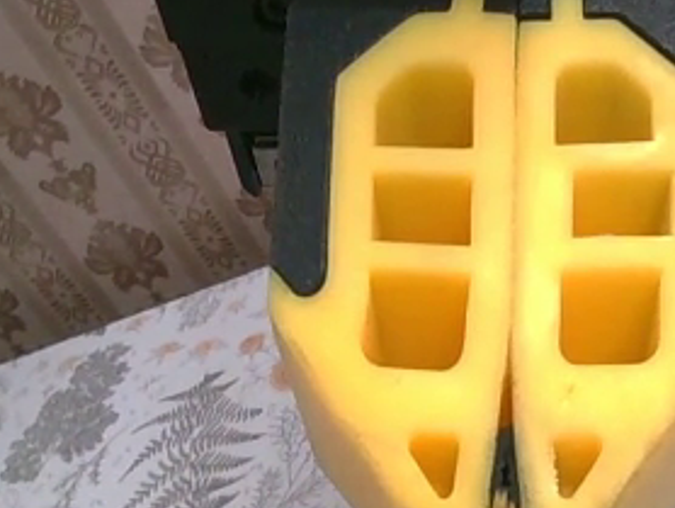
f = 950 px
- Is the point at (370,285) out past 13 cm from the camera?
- no
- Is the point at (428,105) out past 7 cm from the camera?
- yes
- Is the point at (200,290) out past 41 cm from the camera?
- yes
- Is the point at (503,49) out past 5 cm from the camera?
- yes
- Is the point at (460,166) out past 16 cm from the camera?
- no
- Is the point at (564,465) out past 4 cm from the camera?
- yes
